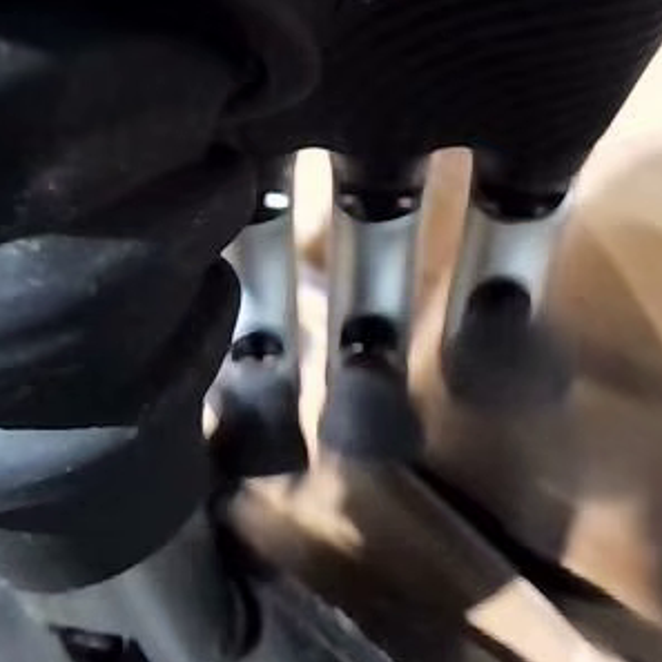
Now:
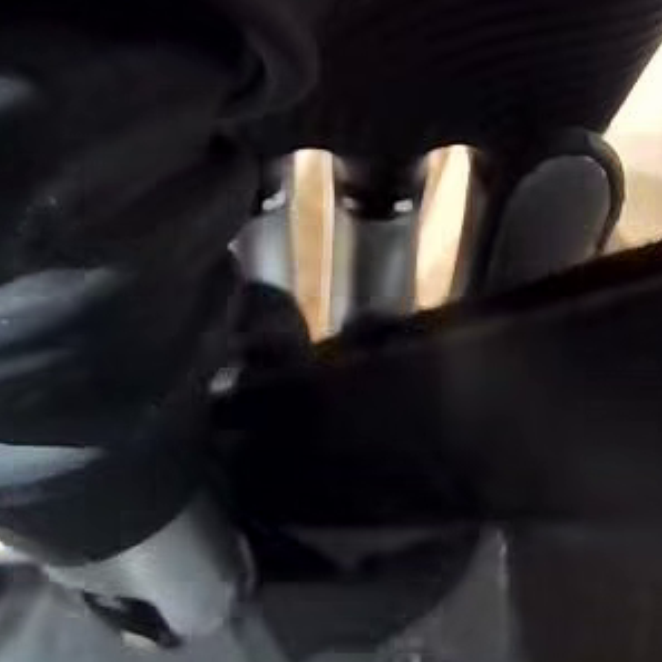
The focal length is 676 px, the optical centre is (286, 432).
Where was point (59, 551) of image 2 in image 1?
on the gripper
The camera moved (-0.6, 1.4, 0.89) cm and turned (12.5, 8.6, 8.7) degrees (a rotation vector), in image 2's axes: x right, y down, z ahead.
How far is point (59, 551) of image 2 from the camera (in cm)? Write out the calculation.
In image 1: it moves with the camera, so can't triangulate
Estimated depth ≈ 8.1 cm
